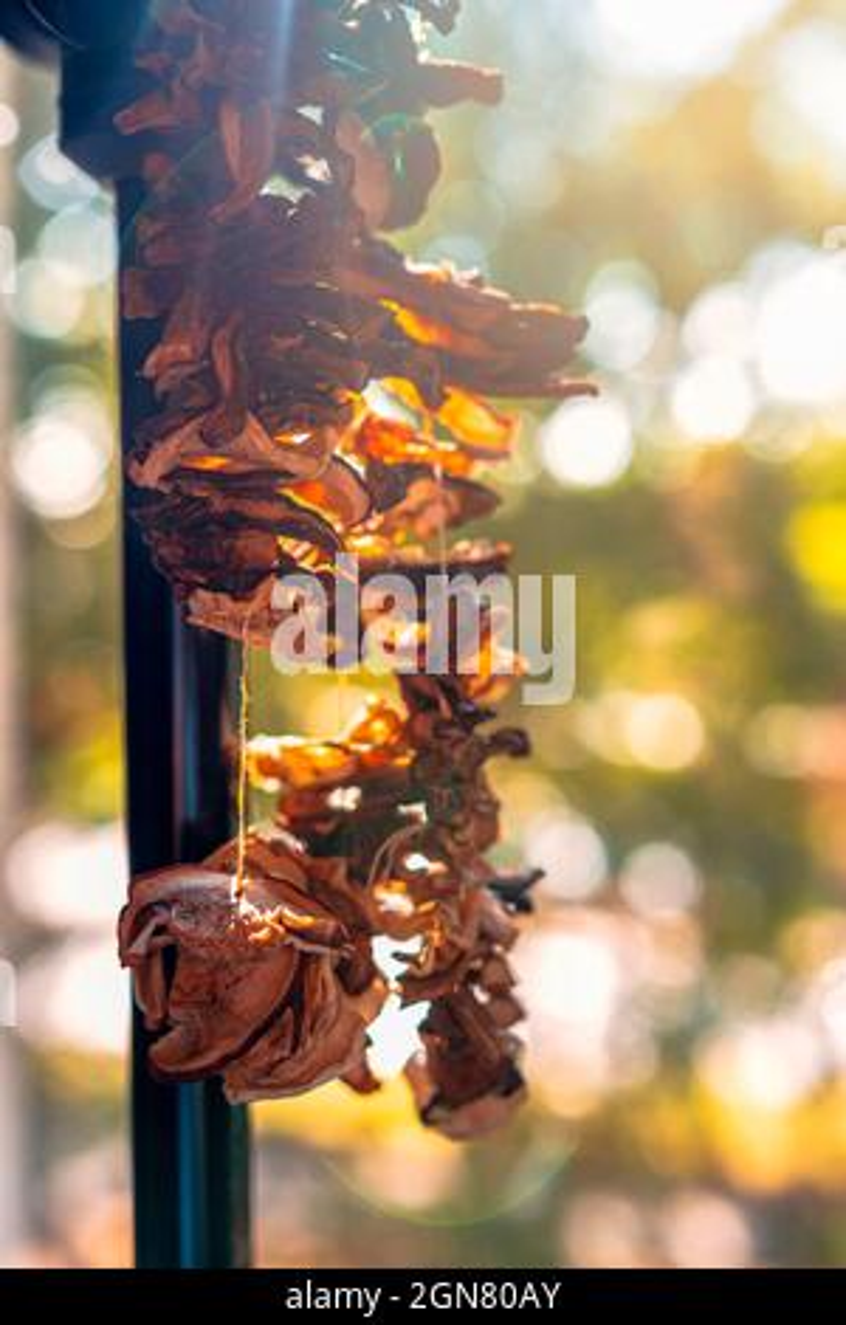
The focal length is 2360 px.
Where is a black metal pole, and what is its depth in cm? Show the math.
Pixel: (179, 833)
Opposite edges: (136, 190), (195, 1264)
Apparent span = √((195 - 136)² + (1264 - 190)²) = 1076 px
Actual span ≈ 26.2 cm
Depth = focal length × actual span / apparent span = 2360 × 26.2 / 1076 = 57.5 cm
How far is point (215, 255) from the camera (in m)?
0.53
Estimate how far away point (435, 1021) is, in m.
0.58
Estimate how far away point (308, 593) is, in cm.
53.9
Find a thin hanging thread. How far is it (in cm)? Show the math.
Pixel: (243, 762)
Opposite edges: (241, 900), (246, 621)
Apparent span = √((246 - 241)² + (900 - 621)²) = 279 px
Actual span ≈ 6.5 cm
Depth = focal length × actual span / apparent span = 2360 × 6.5 / 279 = 55.0 cm
